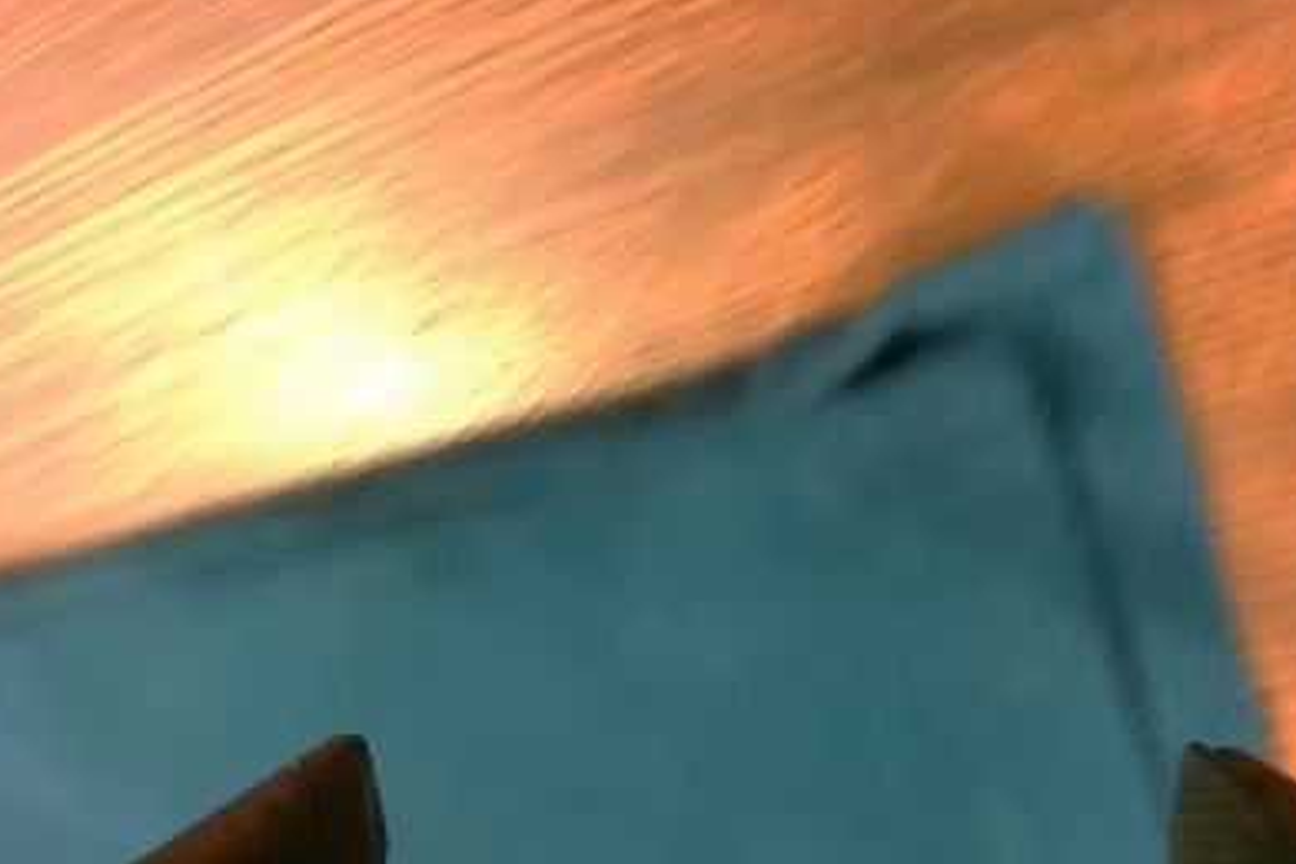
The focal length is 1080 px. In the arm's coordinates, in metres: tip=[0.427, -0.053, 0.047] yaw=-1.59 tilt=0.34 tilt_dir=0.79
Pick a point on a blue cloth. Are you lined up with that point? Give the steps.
Blue cloth: at (762, 639)
Going straight down, the gripper lands at: (906, 567)
Offset right in the image ≈ -0.021 m
Offset up in the image ≈ -0.013 m
Image right, in the arm's axes = (cos(yaw), sin(yaw)) = (cos(-1.59), sin(-1.59)) = (-0.019, -1.000)
Image up, in the arm's axes = (-sin(yaw), cos(yaw)) = (1.000, -0.019)
Move = offset right × image right + offset up × image up = -0.021 × (-0.019, -1.000) + (-0.013) × (1.000, -0.019) = (-0.013, 0.021) m
Target = tip + move = (0.427, -0.053) + (-0.013, 0.021) = (0.414, -0.032) m
Length of the move = √((-0.013)² + 0.021²) = 0.025 m
Lined up (within 0.02 m)? 0.025 ≥ 0.02, so no
